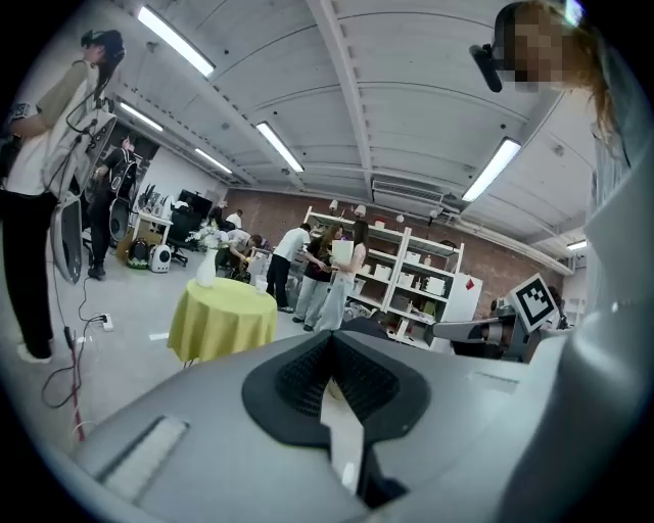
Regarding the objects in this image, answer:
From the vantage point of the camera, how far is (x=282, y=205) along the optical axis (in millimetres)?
4136

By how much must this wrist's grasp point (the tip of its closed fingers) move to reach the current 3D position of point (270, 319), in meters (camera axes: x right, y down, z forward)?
(-0.316, 0.262, 0.631)

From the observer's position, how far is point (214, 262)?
0.70 metres

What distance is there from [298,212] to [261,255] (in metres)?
1.55

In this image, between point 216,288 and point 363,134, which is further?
point 363,134

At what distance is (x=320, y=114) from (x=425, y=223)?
9.149 feet

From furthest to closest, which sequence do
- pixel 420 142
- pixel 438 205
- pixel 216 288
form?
pixel 438 205
pixel 420 142
pixel 216 288

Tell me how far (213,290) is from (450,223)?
12.056 ft

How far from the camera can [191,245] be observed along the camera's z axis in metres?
3.62

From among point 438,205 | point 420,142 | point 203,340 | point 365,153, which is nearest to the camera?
point 203,340

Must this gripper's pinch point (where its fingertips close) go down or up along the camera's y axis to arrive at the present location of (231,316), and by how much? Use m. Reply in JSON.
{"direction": "down", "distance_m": 0.183}

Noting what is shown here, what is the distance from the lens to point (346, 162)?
2601 mm

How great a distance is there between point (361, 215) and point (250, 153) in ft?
9.92

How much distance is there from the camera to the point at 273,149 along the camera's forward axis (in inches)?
108.06

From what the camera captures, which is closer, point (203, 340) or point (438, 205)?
point (203, 340)

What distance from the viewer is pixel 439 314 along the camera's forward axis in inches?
86.33

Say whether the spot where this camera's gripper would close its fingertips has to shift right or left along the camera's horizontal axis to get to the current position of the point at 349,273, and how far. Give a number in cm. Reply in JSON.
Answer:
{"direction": "right", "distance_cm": 20.7}

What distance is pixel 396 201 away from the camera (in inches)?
110.82

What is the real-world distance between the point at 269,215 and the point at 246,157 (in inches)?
65.93

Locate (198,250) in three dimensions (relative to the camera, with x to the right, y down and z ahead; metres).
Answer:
(-3.869, -0.231, 3.765)

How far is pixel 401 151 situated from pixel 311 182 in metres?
2.46

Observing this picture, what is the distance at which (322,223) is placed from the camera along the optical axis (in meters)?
3.50

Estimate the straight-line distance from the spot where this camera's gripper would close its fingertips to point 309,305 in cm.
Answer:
220.1

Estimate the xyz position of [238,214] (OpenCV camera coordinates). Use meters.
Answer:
(-2.368, -1.161, 3.599)

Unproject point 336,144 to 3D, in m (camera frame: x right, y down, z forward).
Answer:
(0.113, -1.874, 2.198)

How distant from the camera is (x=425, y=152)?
5.590ft

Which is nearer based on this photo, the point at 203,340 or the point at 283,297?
the point at 203,340
